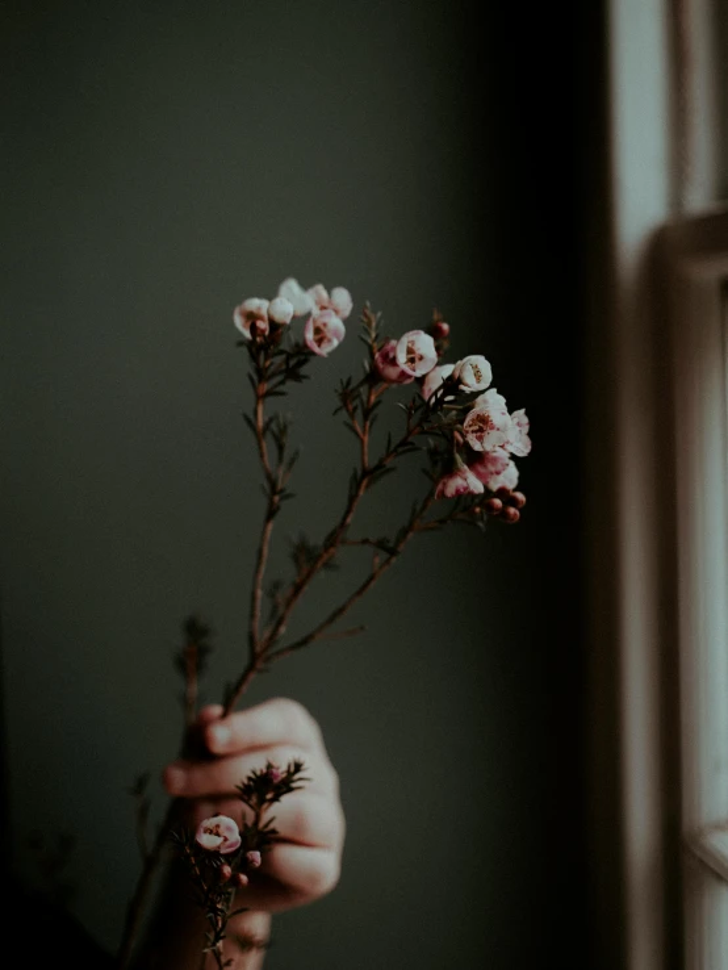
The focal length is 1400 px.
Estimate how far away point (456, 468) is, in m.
0.539
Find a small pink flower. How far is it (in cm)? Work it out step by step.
Position in the image: (488, 422)
Endpoints: (482, 450), (493, 388)
Span in pixels = √((493 − 482)² + (450 − 388)²) = 63 px
Actual span ≈ 2.4 cm
Depth = focal length × actual span ÷ span in pixels = 1400 × 2.4 ÷ 63 = 53.3 cm
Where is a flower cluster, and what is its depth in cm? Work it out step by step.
Position in the image: (477, 414)
Endpoints: (406, 333), (517, 517)
Span in pixels = √((517 − 406)² + (517 − 333)²) = 215 px
Actual span ≈ 8.2 cm
Depth = focal length × actual span ÷ span in pixels = 1400 × 8.2 ÷ 215 = 53.4 cm
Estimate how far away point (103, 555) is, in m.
0.721
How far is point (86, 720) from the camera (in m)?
0.724
